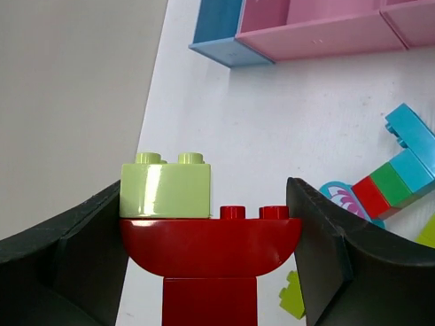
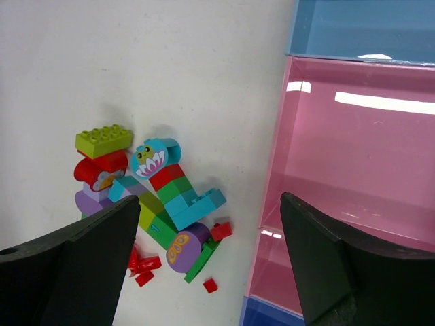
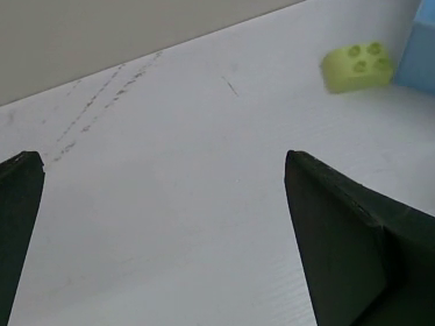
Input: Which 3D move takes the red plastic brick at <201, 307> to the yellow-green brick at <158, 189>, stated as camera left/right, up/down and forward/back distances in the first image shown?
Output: 1.5 centimetres to the left, 3.9 centimetres up, 0.4 centimetres forward
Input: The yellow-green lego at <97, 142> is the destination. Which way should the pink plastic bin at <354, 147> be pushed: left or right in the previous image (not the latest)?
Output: Left
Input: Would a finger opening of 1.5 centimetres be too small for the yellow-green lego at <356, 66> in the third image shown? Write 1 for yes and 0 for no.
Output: 1
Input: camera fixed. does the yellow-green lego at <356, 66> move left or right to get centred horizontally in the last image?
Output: Left
